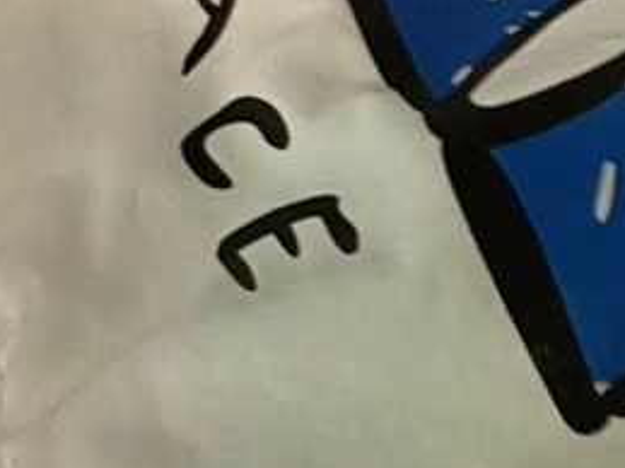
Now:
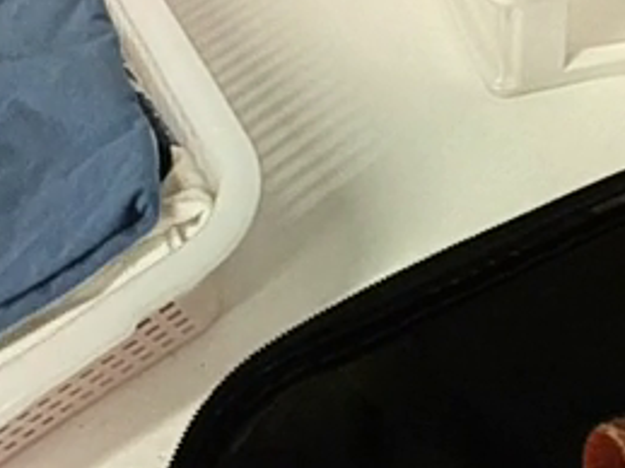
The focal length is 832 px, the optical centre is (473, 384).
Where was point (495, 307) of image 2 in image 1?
out of view
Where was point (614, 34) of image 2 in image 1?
out of view
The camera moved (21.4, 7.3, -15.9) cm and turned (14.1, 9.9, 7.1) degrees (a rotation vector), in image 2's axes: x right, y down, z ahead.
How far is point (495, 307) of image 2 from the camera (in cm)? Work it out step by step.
Match in image 1: out of view, so can't triangulate
Estimated depth ≈ 25.6 cm
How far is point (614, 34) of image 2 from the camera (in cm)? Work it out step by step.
Match in image 1: out of view, so can't triangulate
Estimated depth ≈ 37.4 cm
